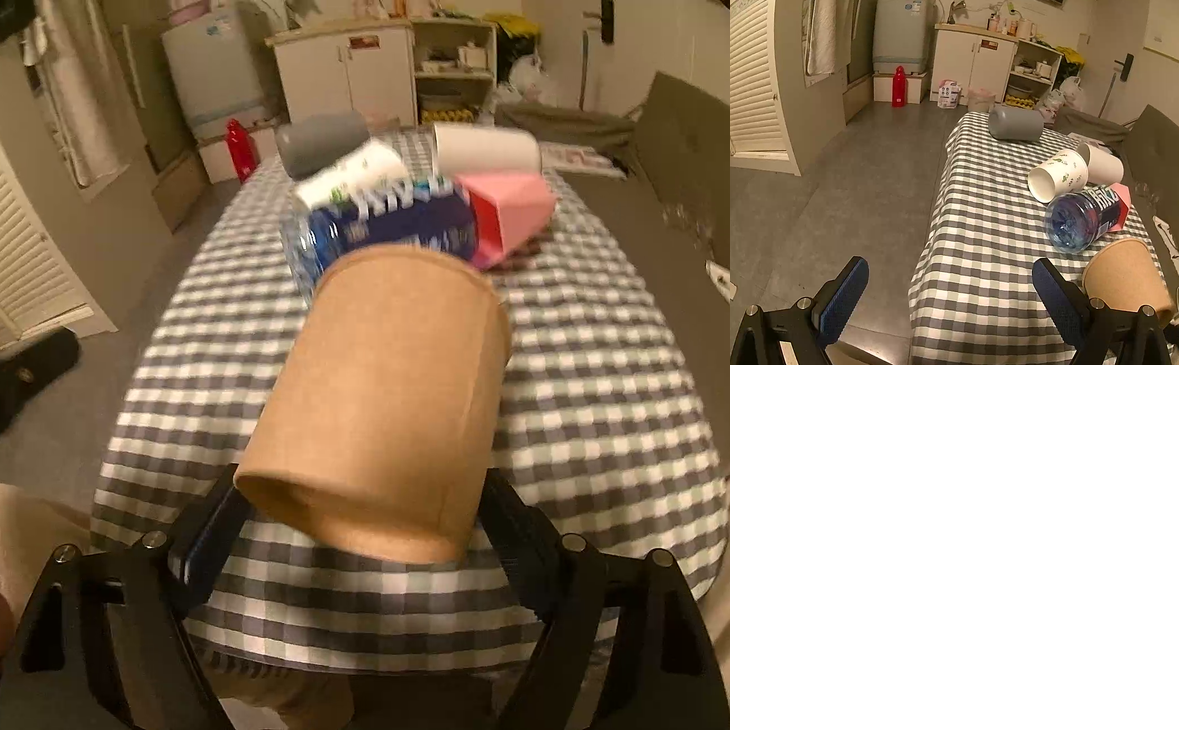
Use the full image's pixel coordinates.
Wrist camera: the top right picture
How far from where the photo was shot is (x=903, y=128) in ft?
4.754

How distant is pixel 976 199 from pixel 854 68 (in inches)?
66.34

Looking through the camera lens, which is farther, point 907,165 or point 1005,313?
point 907,165

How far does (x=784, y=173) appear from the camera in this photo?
92.8cm

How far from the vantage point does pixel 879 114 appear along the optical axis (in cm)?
160.4

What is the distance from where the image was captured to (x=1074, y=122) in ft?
3.517

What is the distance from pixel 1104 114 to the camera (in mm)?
1386

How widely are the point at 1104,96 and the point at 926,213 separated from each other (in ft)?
5.795

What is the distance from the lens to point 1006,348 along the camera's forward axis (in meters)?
0.132

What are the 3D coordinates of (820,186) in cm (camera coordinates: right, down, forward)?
(-67.4, 0.7, 90.3)

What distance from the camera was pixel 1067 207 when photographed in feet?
0.680

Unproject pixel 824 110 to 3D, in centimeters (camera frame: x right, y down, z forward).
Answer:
(-78.8, -46.5, 105.4)

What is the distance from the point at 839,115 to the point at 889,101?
0.683 m

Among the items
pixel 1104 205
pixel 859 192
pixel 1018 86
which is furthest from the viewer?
pixel 1018 86

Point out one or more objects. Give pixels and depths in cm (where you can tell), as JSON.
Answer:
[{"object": "checked tablecloth", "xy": [985, 240], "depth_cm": 22.1}, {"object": "fallen blue bottle", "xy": [1080, 219], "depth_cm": 19.6}, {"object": "tilted brown paper cup", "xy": [1124, 278]}]

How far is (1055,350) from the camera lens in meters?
0.129

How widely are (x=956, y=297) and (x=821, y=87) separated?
4.276 ft
